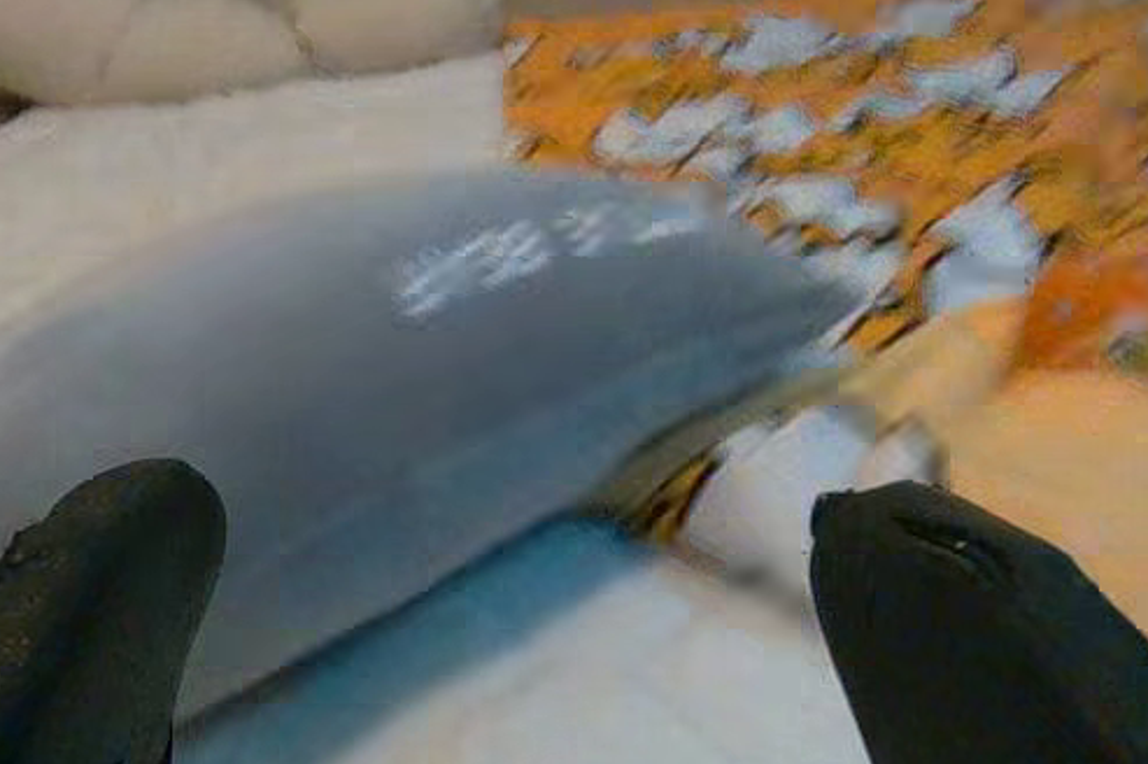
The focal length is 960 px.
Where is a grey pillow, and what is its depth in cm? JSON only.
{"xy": [410, 366], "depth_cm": 32.6}
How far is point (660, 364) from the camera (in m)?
0.37
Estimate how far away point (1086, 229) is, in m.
0.58
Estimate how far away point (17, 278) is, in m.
0.79
